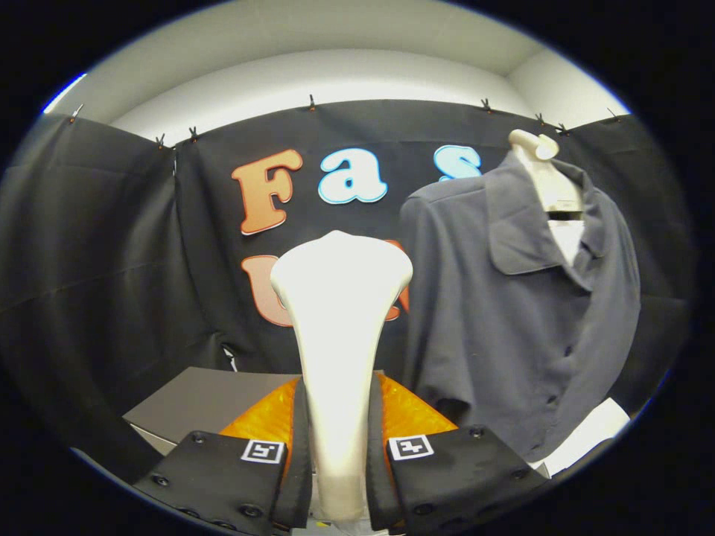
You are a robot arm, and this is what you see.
**Question:** Could you estimate how much farther the spot at column 217, row 192 is from the camera than the spot at column 436, row 365? (Unit: m) Format: JSON
**Answer:** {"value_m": 0.565}

**Question:** At what distance from the camera does the spot at column 462, row 189 appear? (Unit: m) Format: JSON
**Answer:** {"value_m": 0.246}

**Question:** What is the Euclidean distance between the spot at column 217, row 192 and the spot at column 436, row 365? (Unit: m) Format: JSON
**Answer:** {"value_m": 0.970}

**Question:** Depth reading at the spot at column 248, row 234? (Unit: m) Format: JSON
**Answer:** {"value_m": 0.845}

